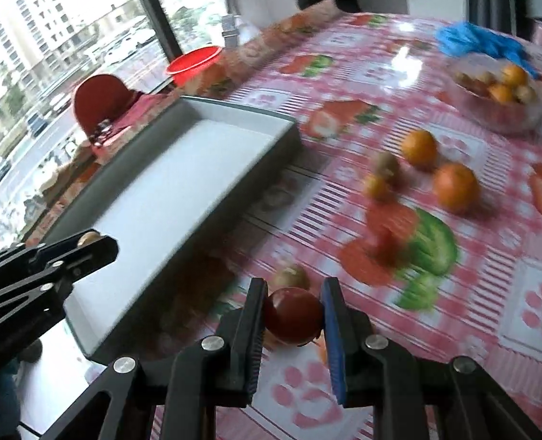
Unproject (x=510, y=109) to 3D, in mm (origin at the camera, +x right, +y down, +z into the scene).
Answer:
(229, -107, 199)

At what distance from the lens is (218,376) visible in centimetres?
7.0

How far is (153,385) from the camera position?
66 millimetres

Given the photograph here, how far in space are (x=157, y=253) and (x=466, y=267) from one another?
0.26 metres

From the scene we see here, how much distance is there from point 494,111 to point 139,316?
368 millimetres

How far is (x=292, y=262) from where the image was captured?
0.22 m

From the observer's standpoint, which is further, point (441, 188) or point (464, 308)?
point (441, 188)

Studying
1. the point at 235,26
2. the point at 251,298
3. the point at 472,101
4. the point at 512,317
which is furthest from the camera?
the point at 235,26

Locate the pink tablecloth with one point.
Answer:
[538, 293]

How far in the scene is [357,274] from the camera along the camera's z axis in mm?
199

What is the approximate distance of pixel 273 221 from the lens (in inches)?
9.80

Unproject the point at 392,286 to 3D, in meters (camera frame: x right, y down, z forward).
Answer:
(0.082, 0.046, 0.185)

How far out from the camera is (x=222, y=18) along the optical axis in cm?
146.0

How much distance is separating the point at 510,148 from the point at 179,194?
1.147ft

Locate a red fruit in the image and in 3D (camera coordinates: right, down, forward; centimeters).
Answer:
[292,314], at (0.8, 3.4, 10.2)

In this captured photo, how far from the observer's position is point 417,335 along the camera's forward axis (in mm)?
160

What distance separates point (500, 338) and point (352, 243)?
13.2cm

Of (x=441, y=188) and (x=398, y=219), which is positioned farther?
(x=398, y=219)

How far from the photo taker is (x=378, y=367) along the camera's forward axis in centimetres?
6.7
